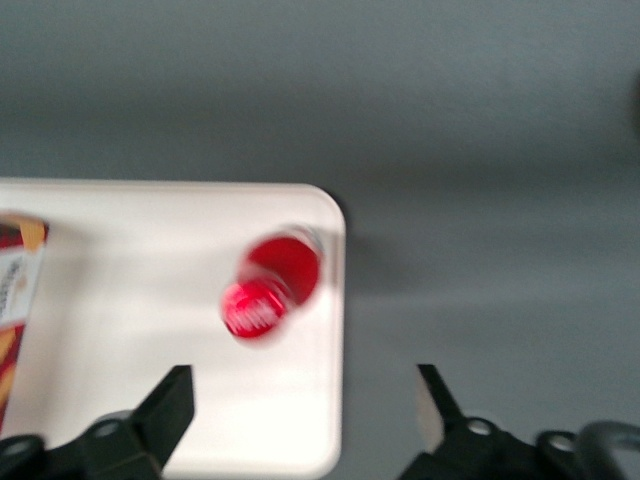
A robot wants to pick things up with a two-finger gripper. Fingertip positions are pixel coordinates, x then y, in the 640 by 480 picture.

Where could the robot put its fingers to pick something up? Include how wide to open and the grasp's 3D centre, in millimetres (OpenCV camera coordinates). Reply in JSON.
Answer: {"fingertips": [[233, 259], [308, 313]], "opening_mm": 53, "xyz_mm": [-30, 26, 220]}

